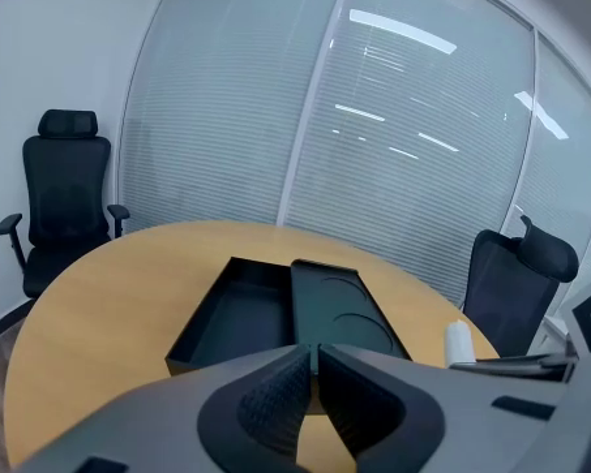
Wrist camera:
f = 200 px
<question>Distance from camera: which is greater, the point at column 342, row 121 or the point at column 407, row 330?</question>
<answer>The point at column 342, row 121</answer>
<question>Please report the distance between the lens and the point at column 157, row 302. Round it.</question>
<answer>27 centimetres</answer>
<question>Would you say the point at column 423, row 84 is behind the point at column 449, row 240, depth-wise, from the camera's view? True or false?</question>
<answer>False</answer>
